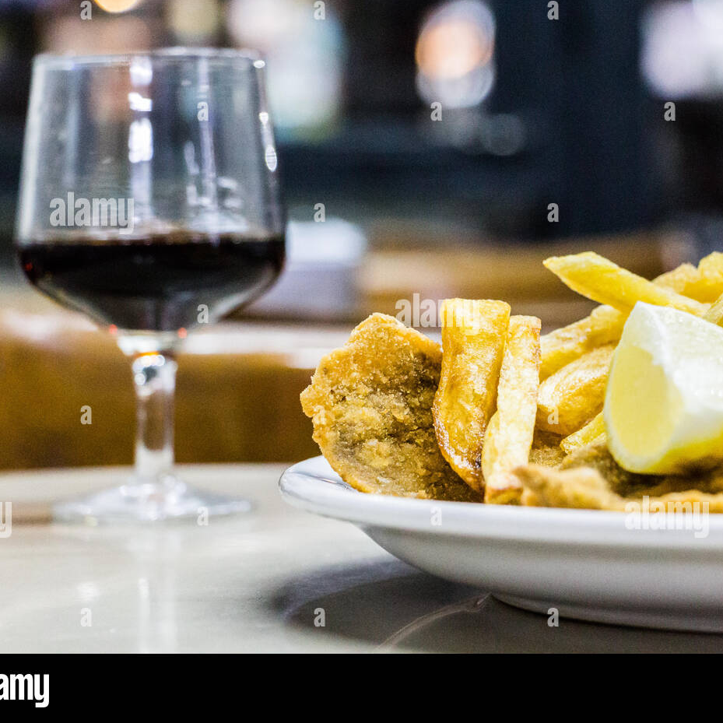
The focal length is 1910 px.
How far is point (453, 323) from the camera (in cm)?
41.7
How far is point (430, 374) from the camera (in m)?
0.425
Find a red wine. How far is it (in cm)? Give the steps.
Pixel: (154, 275)
Opposite edges: (29, 278), (278, 274)
Span in pixels = sqrt((278 - 29)^2 + (278 - 274)^2) = 249 px
Actual span ≈ 7.3 cm
Depth = focal length * actual span / span in pixels = 1910 * 7.3 / 249 = 56.0 cm
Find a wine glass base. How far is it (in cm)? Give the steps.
Pixel: (148, 504)
Opposite edges: (53, 508), (249, 503)
Span in pixels = sqrt((249 - 53)^2 + (508 - 503)^2) = 196 px
Actual span ≈ 5.5 cm
Depth = focal length * actual span / span in pixels = 1910 * 5.5 / 196 = 53.6 cm
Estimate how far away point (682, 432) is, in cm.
35.4
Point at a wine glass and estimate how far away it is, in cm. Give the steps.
Pixel: (149, 227)
Opposite edges: (149, 53), (149, 518)
Span in pixels = 518 - 53 = 465 px
Actual span ≈ 13.4 cm
Depth = focal length * actual span / span in pixels = 1910 * 13.4 / 465 = 55.0 cm
